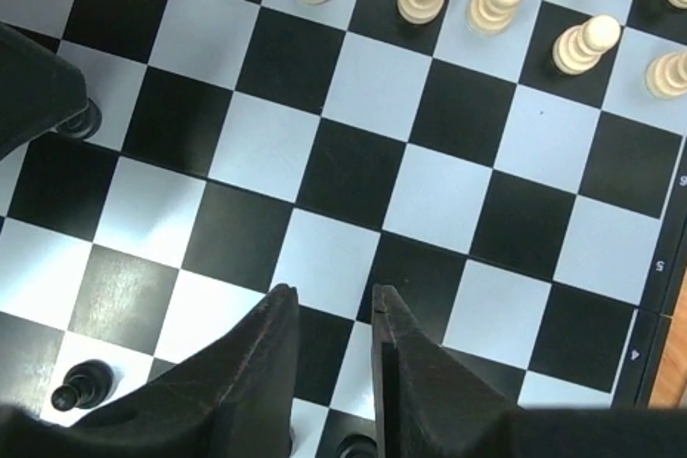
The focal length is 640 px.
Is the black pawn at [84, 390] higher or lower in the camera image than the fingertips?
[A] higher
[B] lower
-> B
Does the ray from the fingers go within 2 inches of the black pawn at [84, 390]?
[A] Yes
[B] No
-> B
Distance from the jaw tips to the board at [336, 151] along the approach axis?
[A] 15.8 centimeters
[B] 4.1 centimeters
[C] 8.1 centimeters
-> C
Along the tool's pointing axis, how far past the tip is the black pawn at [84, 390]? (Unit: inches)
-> 0.4 inches
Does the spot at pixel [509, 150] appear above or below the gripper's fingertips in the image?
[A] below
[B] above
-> B
